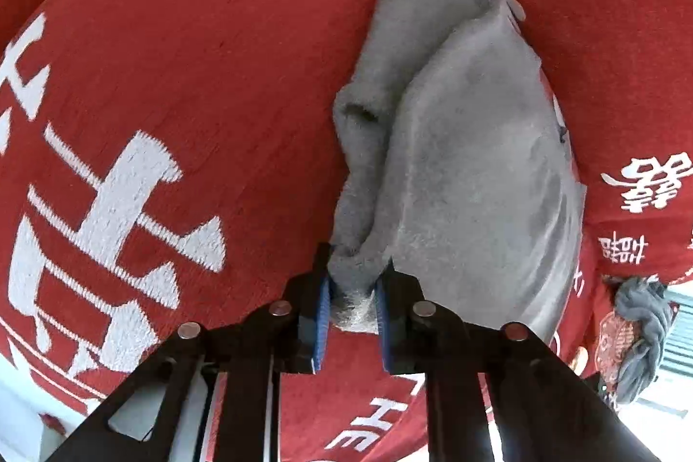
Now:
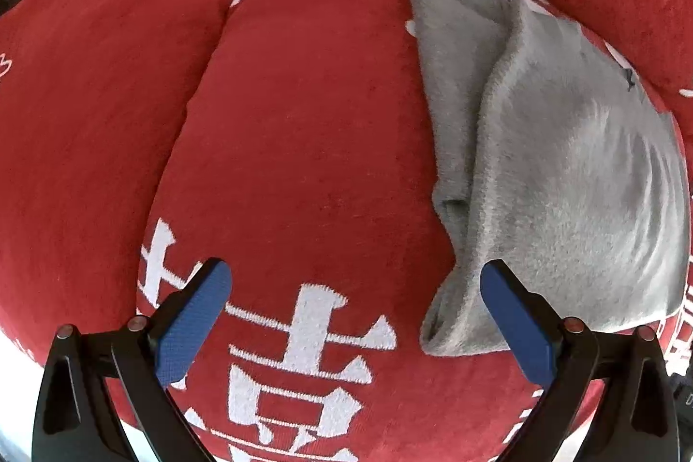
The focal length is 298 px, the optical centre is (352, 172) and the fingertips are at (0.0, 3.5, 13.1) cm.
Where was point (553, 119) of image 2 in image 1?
[496, 98]
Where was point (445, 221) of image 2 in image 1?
[342, 131]
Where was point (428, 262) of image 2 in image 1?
[303, 168]
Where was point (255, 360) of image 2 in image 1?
[48, 218]
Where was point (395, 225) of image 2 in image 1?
[280, 108]
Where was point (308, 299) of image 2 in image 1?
[136, 154]
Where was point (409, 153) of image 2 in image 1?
[331, 47]
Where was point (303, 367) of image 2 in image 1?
[99, 251]
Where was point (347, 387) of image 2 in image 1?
[145, 305]
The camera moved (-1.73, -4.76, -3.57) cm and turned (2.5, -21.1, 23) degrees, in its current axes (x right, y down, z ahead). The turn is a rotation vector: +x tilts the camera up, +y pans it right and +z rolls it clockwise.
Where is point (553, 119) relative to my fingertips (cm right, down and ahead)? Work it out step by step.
Same point in image 1: (496, 98)
Lens distortion: significant, but it mostly cancels in the depth
With the camera's turn undone = (496, 98) rotated by (-2.5, 21.1, -23) degrees = (606, 5)
Shift in y = 5 - 119 = -114 px
Pixels from centre = 5 - 172 = -167 px
Depth = (focal length * move down - pixels from centre * move ahead) / shift = (298 * (-4.76) - (-167) * (-3.57)) / (-114) = (-1418.48 - 596.19) / (-114) = -2014.67 / (-114) = 17.7 cm
Right of the camera ≈ 14.5 cm
Down from the camera ≈ -3.8 cm
From the fingertips = (right, down, depth) - fingertips = (14.5, -3.8, 17.7) - (0.0, 3.5, 13.1) = (14.5, -7.3, 4.6) cm
Between the fingers? no
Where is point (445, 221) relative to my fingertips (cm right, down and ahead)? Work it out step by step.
Same point in image 1: (342, 131)
Lens distortion: small
With the camera's turn undone = (342, 131) rotated by (-2.5, 21.1, -23) degrees = (438, 127)
Shift in y = 127 - 221 = -94 px
Pixels from centre = 127 - 172 = -45 px
Depth = (focal length * move down - pixels from centre * move ahead) / shift = (298 * (-4.76) - (-45) * (-3.57)) / (-94) = (-1418.48 - 160.65) / (-94) = -1579.13 / (-94) = 16.8 cm
Right of the camera ≈ 5.5 cm
Down from the camera ≈ 2.9 cm
From the fingertips = (right, down, depth) - fingertips = (5.5, 2.9, 16.8) - (0.0, 3.5, 13.1) = (5.5, -0.6, 3.7) cm
Between the fingers? no
